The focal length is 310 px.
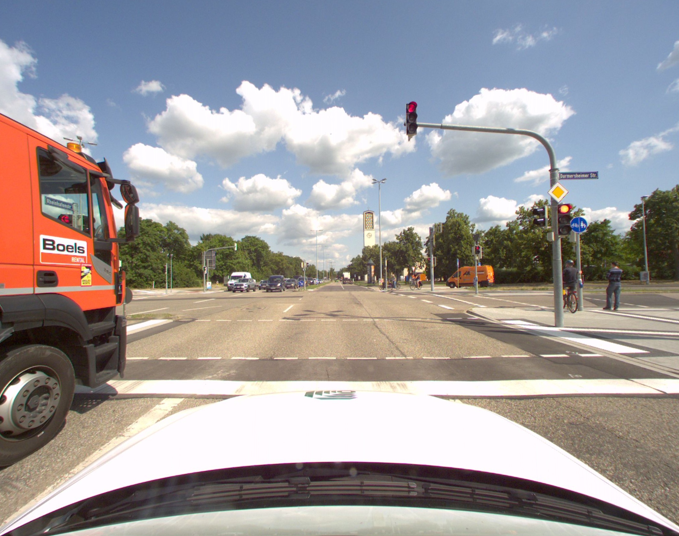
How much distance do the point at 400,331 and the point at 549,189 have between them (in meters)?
5.49

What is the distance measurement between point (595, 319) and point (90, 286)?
12.1m

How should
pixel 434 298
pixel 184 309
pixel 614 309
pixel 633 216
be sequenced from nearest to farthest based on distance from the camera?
pixel 614 309 → pixel 184 309 → pixel 434 298 → pixel 633 216

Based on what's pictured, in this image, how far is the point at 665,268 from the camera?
117 feet

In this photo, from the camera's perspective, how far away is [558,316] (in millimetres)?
10279

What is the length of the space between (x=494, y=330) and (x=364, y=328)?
3.33 metres

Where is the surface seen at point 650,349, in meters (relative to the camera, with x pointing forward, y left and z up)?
(6.05, -5.76, -1.49)

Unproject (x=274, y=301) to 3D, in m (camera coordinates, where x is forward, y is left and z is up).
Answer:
(17.63, 3.78, -1.90)

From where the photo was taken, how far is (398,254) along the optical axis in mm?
54513

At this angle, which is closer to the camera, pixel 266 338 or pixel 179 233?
pixel 266 338

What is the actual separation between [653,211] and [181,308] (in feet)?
147

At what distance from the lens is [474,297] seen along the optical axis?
18.5 meters

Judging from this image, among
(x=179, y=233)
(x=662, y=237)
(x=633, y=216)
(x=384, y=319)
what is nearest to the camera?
(x=384, y=319)

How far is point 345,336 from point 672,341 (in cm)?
664

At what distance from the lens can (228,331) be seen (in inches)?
323

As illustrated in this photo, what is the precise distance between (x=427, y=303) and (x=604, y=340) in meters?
8.62

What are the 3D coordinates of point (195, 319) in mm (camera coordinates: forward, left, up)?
(10287, 4897, -1728)

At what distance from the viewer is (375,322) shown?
9.72m

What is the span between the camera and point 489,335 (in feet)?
24.9

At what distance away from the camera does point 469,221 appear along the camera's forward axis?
57.1 m

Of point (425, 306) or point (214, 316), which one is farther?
point (425, 306)

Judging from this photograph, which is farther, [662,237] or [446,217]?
[446,217]

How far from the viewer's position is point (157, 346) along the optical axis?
6.47 meters
